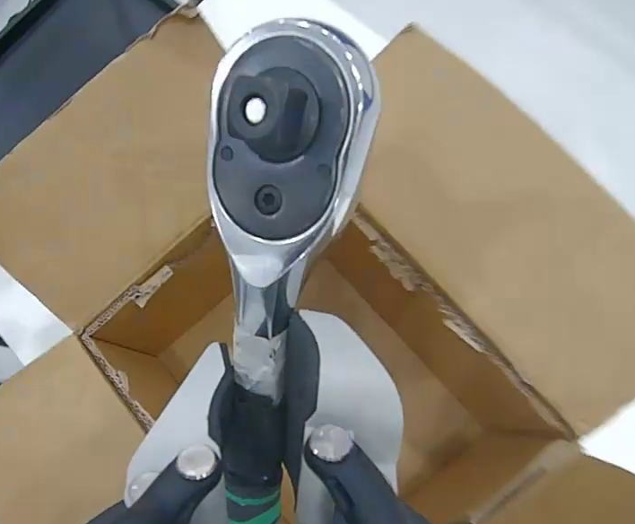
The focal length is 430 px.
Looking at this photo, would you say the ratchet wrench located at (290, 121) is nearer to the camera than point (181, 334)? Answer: yep
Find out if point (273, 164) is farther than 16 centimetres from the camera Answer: nope
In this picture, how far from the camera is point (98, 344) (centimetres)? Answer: 33.6
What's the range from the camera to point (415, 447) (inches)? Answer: 16.7
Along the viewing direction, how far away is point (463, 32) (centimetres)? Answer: 138.5
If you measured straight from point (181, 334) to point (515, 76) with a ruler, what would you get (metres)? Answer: 1.281
